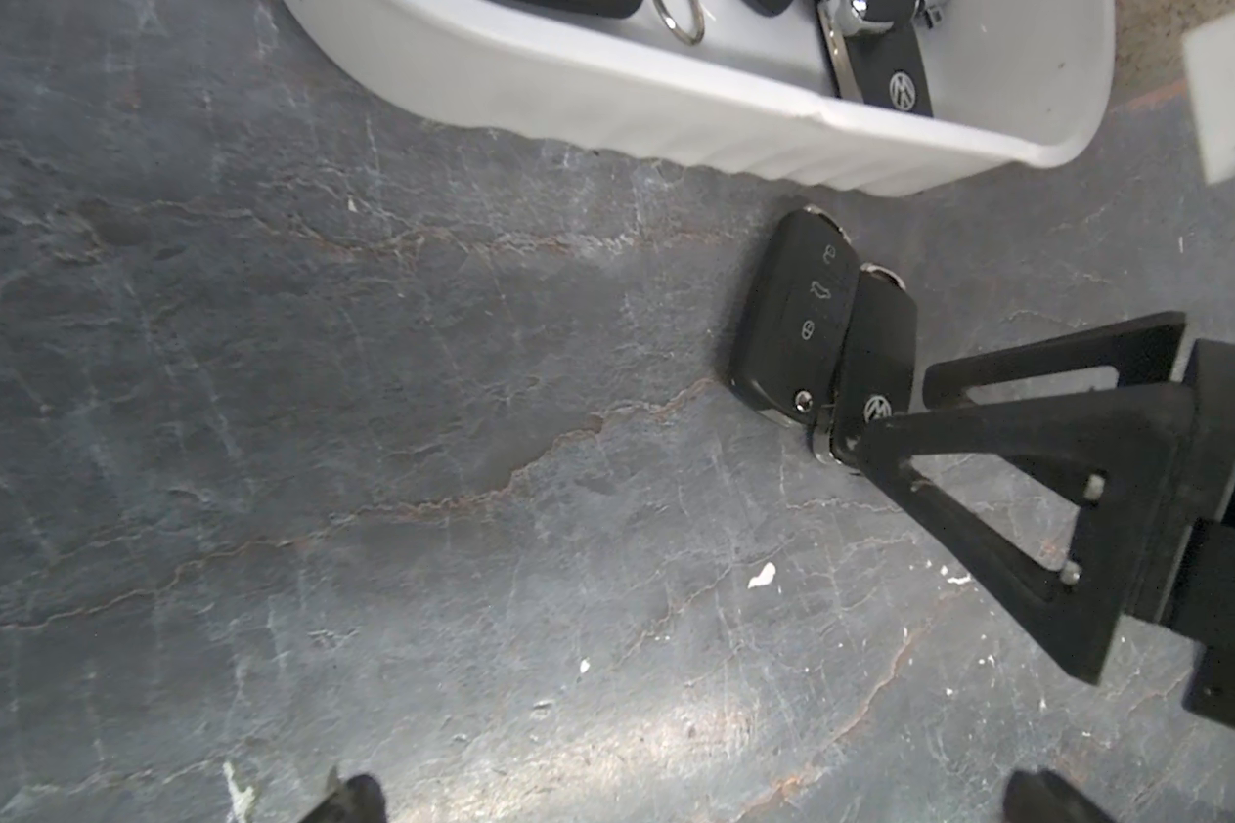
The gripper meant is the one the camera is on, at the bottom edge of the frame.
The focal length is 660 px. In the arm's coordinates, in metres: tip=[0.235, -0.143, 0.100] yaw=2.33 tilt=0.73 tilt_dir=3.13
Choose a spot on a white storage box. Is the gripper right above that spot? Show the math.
White storage box: at (479, 64)
Spot straight below the gripper: (509, 641)
Error right in the image ≈ -0.022 m
Error up in the image ≈ 0.115 m
Image right, in the arm's axes = (cos(yaw), sin(yaw)) = (cos(2.33), sin(2.33)) = (-0.688, 0.725)
Image up, in the arm's axes = (-sin(yaw), cos(yaw)) = (-0.725, -0.688)
Move = error right · image right + error up · image up = -0.022 · (-0.688, 0.725) + 0.115 · (-0.725, -0.688) = (-0.068, -0.095) m
New position = tip + move = (0.235, -0.143) + (-0.068, -0.095) = (0.167, -0.238) m
Length of the move = √((-0.068)² + (-0.095)²) = 0.117 m
Lined up (within 0.02 m)? 0.117 ≥ 0.02, so no
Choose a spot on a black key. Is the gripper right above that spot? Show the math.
Black key: at (785, 348)
Spot straight below the gripper: (509, 641)
Error right in the image ≈ 0.079 m
Error up in the image ≈ 0.078 m
Image right, in the arm's axes = (cos(yaw), sin(yaw)) = (cos(2.33), sin(2.33)) = (-0.688, 0.725)
Image up, in the arm's axes = (-sin(yaw), cos(yaw)) = (-0.725, -0.688)
Move = error right · image right + error up · image up = 0.079 · (-0.688, 0.725) + 0.078 · (-0.725, -0.688) = (-0.111, 0.004) m
New position = tip + move = (0.235, -0.143) + (-0.111, 0.004) = (0.124, -0.139) m
Length of the move = √((-0.111)² + 0.004²) = 0.111 m
Lined up (within 0.02 m)? 0.111 ≥ 0.02, so no
